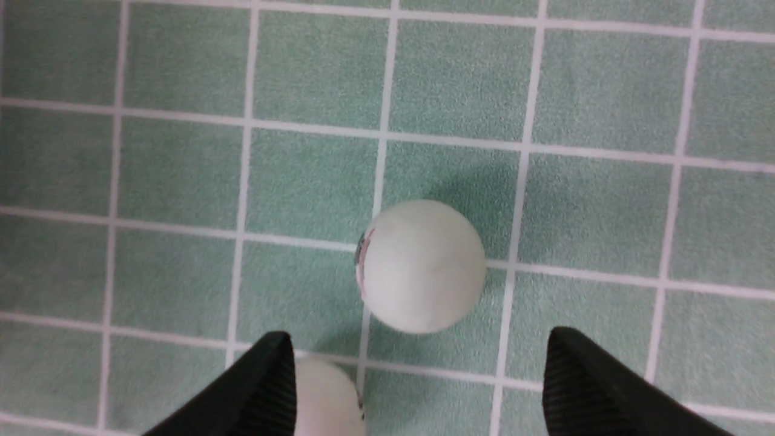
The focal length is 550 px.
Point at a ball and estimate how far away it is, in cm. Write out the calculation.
Location: (421, 262)
Edge pixels: (404, 203), (438, 330)
Apparent size = √((438 − 404)² + (330 − 203)²) = 131 px
Actual size ≈ 3.8 cm
Distance = focal length × actual size / apparent size = 550 × 3.8 / 131 = 16.0 cm
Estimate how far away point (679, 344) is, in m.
0.179
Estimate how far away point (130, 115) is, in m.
0.192
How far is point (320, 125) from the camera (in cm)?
18.6
